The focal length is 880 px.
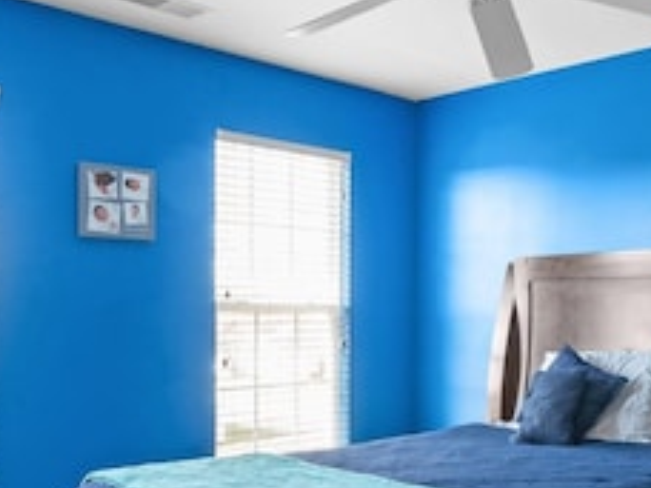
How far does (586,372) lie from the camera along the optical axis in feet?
12.4

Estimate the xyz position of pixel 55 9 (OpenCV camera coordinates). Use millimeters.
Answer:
(-1114, -1010, 4336)

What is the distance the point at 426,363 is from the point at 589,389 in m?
1.80

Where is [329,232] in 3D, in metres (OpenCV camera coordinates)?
(0.05, -0.06, 5.28)

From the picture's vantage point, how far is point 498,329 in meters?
4.82

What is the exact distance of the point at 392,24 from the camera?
4.14 metres

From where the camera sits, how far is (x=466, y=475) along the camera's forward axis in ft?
9.98

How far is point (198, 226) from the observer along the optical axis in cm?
470

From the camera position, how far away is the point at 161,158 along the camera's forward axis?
460cm

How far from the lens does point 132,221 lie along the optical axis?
14.6ft

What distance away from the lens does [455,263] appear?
5314mm

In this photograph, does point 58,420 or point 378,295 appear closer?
point 58,420

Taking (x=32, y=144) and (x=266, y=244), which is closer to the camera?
(x=32, y=144)

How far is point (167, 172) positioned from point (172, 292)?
1.91 ft

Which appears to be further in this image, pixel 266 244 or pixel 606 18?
pixel 266 244

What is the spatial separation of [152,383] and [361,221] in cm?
155

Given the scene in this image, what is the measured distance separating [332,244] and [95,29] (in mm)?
1652

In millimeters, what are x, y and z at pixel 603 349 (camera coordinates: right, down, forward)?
(1387, 531, 4221)

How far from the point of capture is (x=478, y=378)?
5107mm

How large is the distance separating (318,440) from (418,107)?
2157 millimetres

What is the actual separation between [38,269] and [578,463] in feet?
8.11
